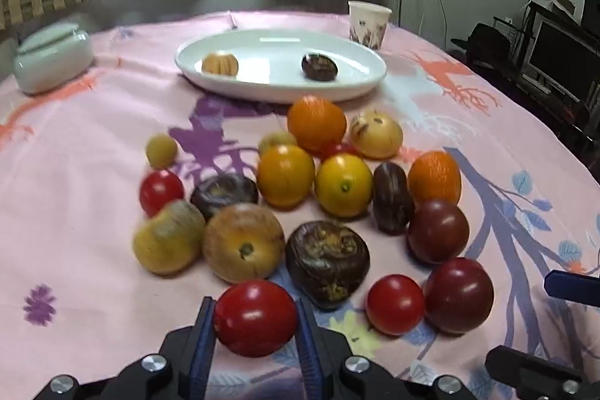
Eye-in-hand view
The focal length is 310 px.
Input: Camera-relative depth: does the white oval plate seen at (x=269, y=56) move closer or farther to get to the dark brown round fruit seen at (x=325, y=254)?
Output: Closer.
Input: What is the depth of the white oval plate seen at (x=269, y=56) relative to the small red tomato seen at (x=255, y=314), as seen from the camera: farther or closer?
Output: Farther.
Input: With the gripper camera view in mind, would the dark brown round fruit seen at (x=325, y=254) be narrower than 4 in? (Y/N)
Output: Y.
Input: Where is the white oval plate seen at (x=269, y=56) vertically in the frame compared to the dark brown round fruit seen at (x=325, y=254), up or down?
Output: Up.
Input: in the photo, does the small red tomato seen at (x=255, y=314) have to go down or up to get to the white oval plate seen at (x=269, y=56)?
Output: Up.
